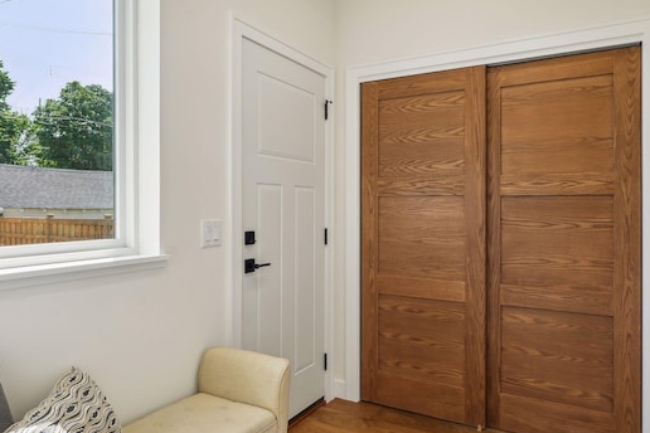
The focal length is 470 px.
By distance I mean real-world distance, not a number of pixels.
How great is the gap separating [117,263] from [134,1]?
1074 mm

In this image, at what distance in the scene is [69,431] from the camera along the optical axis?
1.24 meters

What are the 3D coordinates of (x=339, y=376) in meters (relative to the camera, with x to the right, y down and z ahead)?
(0.09, 1.04, 3.04)

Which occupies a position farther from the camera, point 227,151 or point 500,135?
point 500,135

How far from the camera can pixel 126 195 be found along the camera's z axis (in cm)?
192

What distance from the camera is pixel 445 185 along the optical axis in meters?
2.70

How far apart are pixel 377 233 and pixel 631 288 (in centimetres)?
136

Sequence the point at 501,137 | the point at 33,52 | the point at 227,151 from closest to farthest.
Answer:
the point at 33,52 < the point at 227,151 < the point at 501,137

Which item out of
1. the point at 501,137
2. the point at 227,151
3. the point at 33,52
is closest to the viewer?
the point at 33,52

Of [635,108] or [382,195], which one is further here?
[382,195]

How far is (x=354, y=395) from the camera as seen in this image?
2.99 meters

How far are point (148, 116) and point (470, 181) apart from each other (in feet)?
5.62

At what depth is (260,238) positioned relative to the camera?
2.42 metres

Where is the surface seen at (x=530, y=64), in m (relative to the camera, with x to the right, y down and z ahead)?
(1.11, -0.82, 2.52)

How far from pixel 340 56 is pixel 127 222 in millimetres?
1779

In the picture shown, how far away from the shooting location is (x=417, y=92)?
278cm

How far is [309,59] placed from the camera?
2759 mm

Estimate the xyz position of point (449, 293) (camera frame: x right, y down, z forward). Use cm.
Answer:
(72, 45, 271)

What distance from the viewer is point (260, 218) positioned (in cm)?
241

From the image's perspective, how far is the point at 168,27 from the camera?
1.91 m

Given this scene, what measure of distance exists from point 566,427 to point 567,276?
0.79 meters

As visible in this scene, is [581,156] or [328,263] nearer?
[581,156]

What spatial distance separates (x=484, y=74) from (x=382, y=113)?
0.63 m
